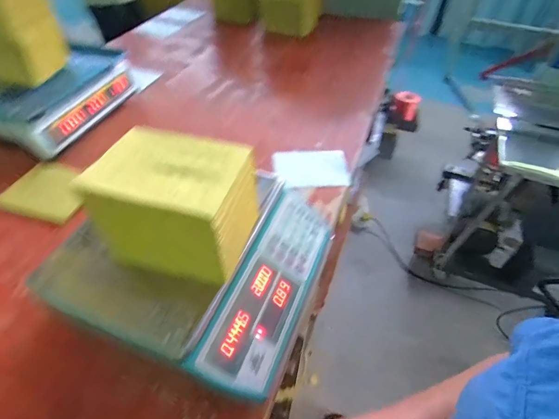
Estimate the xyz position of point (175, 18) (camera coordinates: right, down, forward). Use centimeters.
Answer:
(-36.9, -67.7, 122.5)

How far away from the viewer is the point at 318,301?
1.103m

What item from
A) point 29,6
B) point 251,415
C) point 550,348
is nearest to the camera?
point 550,348

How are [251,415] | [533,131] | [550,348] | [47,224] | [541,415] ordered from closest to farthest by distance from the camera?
[541,415], [550,348], [251,415], [47,224], [533,131]

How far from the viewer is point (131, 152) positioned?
1.316ft

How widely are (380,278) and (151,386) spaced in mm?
1281

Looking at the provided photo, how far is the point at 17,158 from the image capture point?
0.716 metres

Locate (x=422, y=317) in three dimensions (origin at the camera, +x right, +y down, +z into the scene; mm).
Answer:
(622, 471, 1500)

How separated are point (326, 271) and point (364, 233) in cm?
59.0

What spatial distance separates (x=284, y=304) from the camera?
0.464m

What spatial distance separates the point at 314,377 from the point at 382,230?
2.567 ft

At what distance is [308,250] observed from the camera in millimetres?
523

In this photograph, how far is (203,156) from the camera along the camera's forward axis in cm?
39.7

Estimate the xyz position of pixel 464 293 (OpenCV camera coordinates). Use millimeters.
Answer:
(809, 369, 1512)

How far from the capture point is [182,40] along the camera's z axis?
4.016 ft

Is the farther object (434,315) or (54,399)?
(434,315)

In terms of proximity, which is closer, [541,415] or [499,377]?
[541,415]

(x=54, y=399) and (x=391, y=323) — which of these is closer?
(x=54, y=399)

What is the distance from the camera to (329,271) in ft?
3.834

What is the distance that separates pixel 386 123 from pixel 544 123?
36.42 inches

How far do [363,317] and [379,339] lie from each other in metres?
0.109

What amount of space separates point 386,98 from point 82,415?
1.973 metres

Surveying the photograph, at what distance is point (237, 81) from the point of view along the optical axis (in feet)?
4.053
